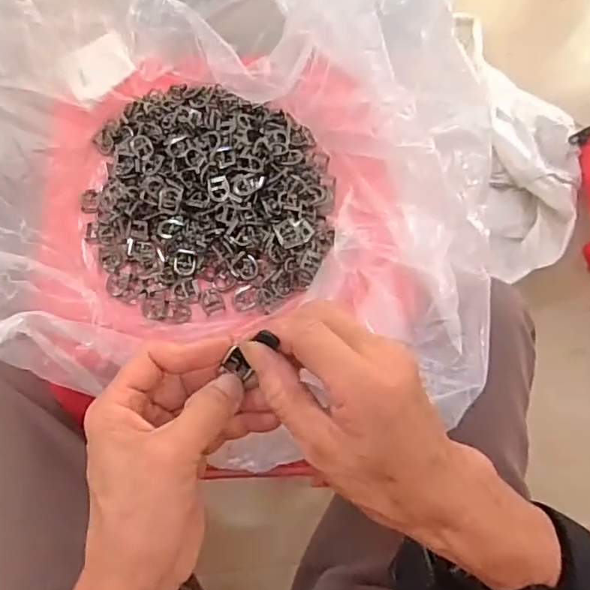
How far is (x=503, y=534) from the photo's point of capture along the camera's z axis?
0.271 metres

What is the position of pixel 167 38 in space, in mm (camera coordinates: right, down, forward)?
(-103, -207, 417)

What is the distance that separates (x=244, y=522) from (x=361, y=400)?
2.111 feet

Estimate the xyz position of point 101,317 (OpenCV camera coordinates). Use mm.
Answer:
(-139, 16, 381)

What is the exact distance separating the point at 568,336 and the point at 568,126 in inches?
14.98

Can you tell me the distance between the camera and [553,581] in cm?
27.2

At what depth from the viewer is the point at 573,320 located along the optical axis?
0.992 m

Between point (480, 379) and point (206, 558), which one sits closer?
point (480, 379)

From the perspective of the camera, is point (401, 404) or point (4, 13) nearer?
point (401, 404)

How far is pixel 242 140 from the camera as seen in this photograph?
1.455ft

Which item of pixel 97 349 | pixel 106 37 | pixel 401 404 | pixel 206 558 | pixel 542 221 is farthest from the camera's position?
pixel 542 221

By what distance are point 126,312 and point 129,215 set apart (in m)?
0.081

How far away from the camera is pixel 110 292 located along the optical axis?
0.403 m

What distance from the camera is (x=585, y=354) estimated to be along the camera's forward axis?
97.8 cm

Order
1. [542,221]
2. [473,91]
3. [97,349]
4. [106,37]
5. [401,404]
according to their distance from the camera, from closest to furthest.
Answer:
[401,404], [97,349], [473,91], [106,37], [542,221]

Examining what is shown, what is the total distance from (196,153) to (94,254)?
116 mm

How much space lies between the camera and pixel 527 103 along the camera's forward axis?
3.484 ft

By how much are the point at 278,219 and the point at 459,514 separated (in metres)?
0.239

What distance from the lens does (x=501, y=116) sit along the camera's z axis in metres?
1.048

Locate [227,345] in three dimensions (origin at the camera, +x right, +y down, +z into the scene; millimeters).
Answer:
(-37, 25, 289)

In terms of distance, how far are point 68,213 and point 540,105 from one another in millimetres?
941

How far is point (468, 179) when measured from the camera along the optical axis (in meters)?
0.398
